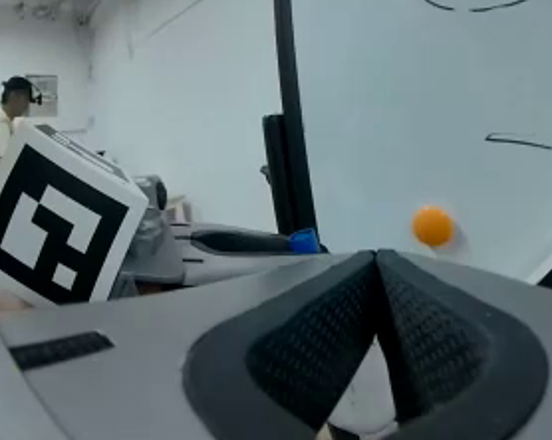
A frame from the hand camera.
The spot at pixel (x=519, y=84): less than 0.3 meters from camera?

yes

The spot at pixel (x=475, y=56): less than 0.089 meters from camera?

no

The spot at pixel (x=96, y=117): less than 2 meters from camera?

no

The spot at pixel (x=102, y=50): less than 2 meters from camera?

no

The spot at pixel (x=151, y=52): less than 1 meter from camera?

no

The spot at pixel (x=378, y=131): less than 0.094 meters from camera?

no

